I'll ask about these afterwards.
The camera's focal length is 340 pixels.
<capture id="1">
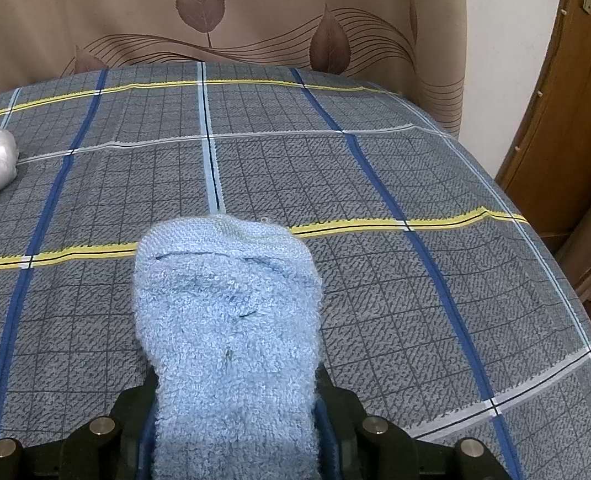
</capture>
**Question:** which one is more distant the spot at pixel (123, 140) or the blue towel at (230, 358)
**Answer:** Of the spot at pixel (123, 140) and the blue towel at (230, 358), the camera is farther from the spot at pixel (123, 140).

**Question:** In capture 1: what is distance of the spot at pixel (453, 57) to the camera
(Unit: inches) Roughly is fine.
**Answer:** The distance from the camera to the spot at pixel (453, 57) is 12 inches.

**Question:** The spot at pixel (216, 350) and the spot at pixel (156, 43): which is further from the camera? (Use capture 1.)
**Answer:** When the spot at pixel (216, 350) and the spot at pixel (156, 43) are compared by camera distance, the farther is the spot at pixel (156, 43).

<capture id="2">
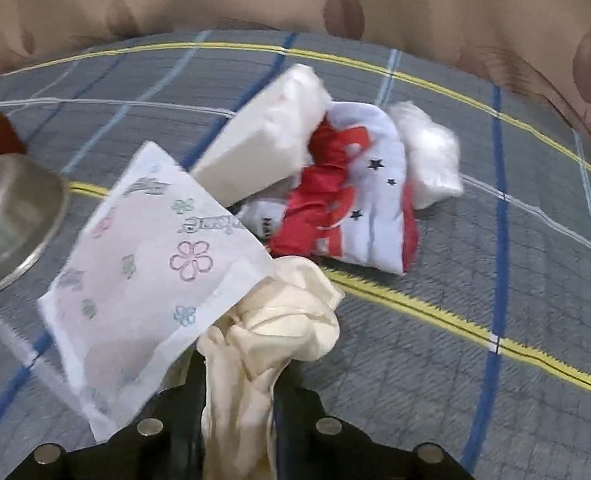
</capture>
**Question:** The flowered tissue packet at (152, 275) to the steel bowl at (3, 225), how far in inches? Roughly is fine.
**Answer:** Taking depth into account, the flowered tissue packet at (152, 275) and the steel bowl at (3, 225) are 6 inches apart.

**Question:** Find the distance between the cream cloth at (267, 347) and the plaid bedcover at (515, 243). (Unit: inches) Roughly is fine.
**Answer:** The vector from the cream cloth at (267, 347) to the plaid bedcover at (515, 243) has a length of 7 inches.

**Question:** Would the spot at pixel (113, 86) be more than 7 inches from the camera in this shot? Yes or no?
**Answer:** yes

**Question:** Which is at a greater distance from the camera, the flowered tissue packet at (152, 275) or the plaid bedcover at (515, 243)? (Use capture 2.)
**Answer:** Of the flowered tissue packet at (152, 275) and the plaid bedcover at (515, 243), the one with the larger depth is the plaid bedcover.

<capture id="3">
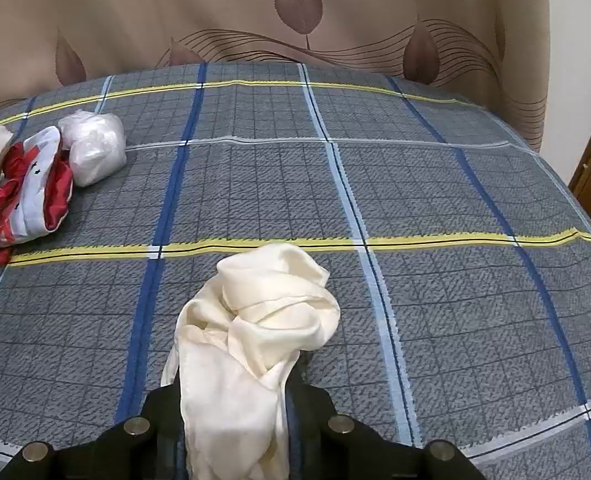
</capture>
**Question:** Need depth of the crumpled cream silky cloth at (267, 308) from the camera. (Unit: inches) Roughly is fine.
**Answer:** The range from the camera to the crumpled cream silky cloth at (267, 308) is 4 inches.

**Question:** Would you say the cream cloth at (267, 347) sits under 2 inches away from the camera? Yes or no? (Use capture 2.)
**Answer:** no

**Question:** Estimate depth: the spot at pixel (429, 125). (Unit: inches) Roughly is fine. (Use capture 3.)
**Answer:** The estimated depth of the spot at pixel (429, 125) from the camera is 11 inches.

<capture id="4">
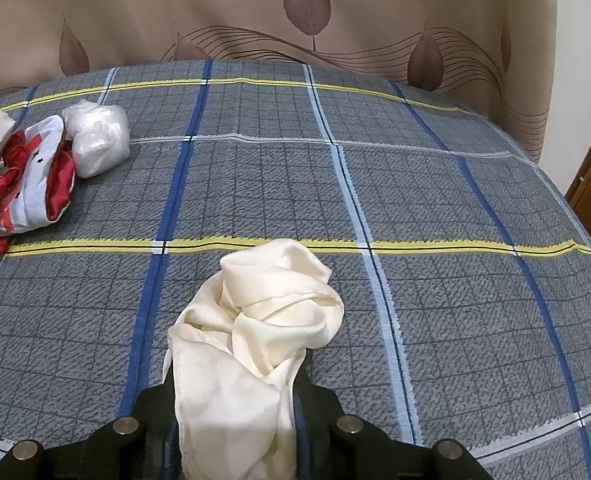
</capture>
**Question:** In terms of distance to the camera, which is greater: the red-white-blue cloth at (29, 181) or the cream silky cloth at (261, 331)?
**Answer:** Given the red-white-blue cloth at (29, 181) and the cream silky cloth at (261, 331), the farther one from the lens is the red-white-blue cloth.

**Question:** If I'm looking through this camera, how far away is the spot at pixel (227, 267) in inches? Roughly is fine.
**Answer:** In camera coordinates, the spot at pixel (227, 267) has a depth of 4 inches.

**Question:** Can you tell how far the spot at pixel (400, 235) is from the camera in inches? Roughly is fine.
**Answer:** The spot at pixel (400, 235) appears at a camera distance of 7 inches.

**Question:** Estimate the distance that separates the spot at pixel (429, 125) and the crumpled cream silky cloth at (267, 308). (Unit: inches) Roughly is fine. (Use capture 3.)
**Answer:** The 3D distance between the spot at pixel (429, 125) and the crumpled cream silky cloth at (267, 308) comes to 10 inches.

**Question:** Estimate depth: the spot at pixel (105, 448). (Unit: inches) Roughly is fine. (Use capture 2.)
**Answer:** Measured from the camera, the spot at pixel (105, 448) is 2 inches away.

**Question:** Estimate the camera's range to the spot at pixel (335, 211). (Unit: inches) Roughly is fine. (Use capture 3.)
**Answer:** Looking through the camera, the spot at pixel (335, 211) is about 7 inches away.

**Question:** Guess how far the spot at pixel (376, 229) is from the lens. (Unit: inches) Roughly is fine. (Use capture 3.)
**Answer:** Along the camera's viewing axis, the spot at pixel (376, 229) is 7 inches out.

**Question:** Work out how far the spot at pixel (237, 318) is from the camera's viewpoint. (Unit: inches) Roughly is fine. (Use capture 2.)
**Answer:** The distance between the camera and the spot at pixel (237, 318) comes out to 4 inches.

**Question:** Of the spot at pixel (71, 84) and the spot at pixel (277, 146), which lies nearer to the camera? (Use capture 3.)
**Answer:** Looking at the spot at pixel (71, 84) and the spot at pixel (277, 146), what sits nearer the lens is the spot at pixel (277, 146).

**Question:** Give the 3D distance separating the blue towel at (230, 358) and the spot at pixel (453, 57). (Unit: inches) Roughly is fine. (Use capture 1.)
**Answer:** The blue towel at (230, 358) and the spot at pixel (453, 57) are 14 inches apart.

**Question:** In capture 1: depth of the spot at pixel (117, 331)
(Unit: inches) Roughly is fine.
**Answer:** From the look of it, the spot at pixel (117, 331) is 5 inches from the camera.

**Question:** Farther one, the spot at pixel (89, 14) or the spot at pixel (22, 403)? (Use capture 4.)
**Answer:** When the spot at pixel (89, 14) and the spot at pixel (22, 403) are compared by camera distance, the farther is the spot at pixel (89, 14).

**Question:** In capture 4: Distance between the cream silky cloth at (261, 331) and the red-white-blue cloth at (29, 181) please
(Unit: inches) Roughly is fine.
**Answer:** The segment joining the cream silky cloth at (261, 331) and the red-white-blue cloth at (29, 181) has a length of 6 inches.

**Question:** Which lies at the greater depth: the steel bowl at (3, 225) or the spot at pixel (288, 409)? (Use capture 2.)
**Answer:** Comparing the steel bowl at (3, 225) with the spot at pixel (288, 409), the object at greater depth is the steel bowl at (3, 225).

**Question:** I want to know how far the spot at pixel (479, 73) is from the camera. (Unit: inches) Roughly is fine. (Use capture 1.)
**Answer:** Relative to the camera, the spot at pixel (479, 73) sits at a depth of 18 inches.

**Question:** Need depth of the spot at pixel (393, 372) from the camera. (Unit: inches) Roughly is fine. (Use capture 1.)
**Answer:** The estimated depth of the spot at pixel (393, 372) from the camera is 5 inches.

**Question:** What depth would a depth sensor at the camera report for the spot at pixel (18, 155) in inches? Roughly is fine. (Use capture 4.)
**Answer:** The spot at pixel (18, 155) appears at a camera distance of 7 inches.

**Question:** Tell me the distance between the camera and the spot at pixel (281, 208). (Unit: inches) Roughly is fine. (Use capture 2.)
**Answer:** Measured from the camera, the spot at pixel (281, 208) is 7 inches away.

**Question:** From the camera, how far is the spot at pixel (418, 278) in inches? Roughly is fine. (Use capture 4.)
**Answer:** From the look of it, the spot at pixel (418, 278) is 6 inches from the camera.

